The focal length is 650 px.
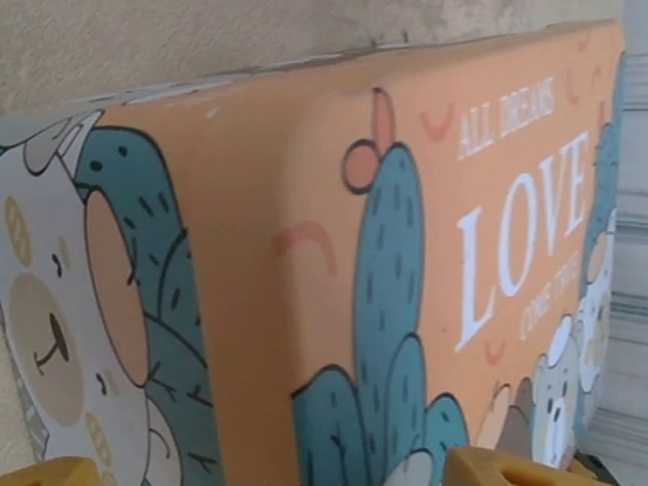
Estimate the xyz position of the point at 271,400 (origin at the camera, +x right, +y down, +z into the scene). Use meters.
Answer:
(-0.006, 0.019, 0.077)

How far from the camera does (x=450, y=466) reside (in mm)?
87

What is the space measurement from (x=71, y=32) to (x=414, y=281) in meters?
0.08

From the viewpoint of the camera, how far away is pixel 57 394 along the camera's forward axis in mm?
113

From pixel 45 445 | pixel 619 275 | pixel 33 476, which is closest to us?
pixel 33 476

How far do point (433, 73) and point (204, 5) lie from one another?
80 millimetres

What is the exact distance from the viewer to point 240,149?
7.1 cm

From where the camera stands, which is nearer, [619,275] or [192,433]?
[192,433]

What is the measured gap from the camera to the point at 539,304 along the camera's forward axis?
156mm

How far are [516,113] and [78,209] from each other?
0.08m

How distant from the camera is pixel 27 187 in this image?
98 mm

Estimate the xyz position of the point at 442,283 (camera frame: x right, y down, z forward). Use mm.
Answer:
(19, 6, 105)

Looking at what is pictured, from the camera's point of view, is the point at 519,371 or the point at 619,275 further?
the point at 619,275

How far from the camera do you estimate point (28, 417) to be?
124mm

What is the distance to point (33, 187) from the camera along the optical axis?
9.7 cm

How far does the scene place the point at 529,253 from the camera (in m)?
0.14

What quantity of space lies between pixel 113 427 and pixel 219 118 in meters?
0.06

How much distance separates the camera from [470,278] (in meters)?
0.12

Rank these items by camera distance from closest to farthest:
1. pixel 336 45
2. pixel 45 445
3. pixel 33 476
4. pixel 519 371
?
pixel 33 476 < pixel 45 445 < pixel 519 371 < pixel 336 45

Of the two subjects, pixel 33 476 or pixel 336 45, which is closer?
pixel 33 476

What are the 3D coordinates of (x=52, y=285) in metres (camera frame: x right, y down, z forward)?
(-0.044, 0.007, 0.101)

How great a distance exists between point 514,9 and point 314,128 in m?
0.29
